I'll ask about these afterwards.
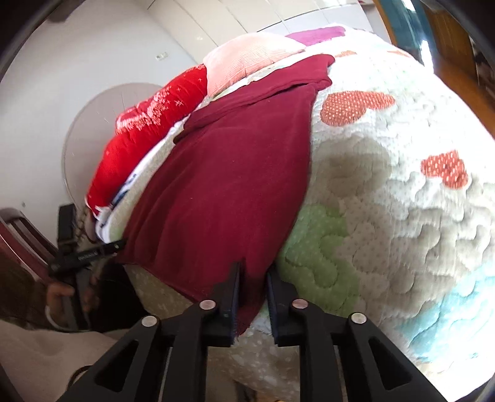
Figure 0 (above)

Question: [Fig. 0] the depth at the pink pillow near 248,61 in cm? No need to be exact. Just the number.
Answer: 52

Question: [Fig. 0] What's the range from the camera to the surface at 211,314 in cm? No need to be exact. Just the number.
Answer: 7

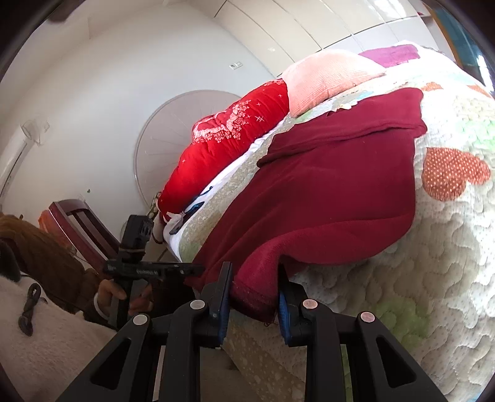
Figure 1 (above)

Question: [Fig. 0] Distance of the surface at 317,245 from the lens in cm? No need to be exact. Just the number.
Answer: 11

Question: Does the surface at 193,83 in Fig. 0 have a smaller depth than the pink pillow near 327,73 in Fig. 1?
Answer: no

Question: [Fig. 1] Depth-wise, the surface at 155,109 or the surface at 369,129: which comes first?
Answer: surface at 369,129

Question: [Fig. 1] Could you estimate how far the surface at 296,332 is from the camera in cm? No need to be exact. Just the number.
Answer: 7

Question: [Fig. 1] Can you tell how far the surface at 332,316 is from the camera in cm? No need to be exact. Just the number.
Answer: 7

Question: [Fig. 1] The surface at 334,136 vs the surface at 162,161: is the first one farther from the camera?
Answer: no

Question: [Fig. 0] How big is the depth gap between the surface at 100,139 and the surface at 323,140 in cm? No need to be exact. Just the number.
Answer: 97

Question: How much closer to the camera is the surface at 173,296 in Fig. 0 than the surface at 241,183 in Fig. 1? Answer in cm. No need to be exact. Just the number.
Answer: 34

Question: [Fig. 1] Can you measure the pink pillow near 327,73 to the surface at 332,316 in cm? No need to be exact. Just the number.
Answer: 72

